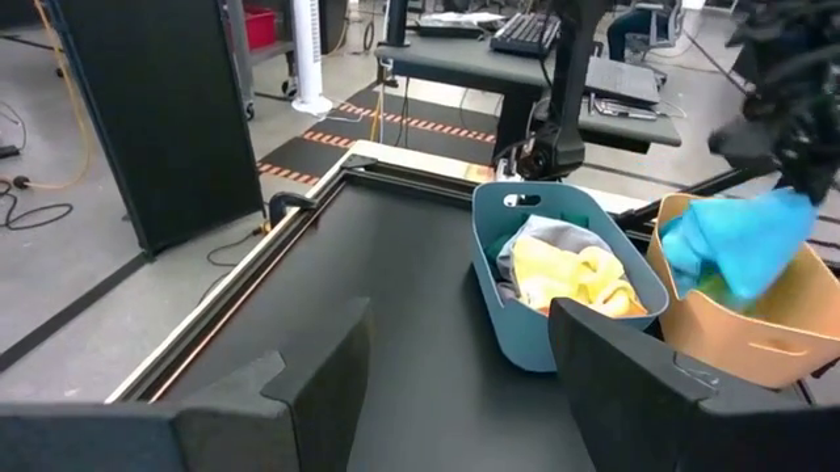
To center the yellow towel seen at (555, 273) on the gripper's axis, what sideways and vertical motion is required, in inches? 5.7 in right; 6.0 in down
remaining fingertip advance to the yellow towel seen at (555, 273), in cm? ~36.1 cm
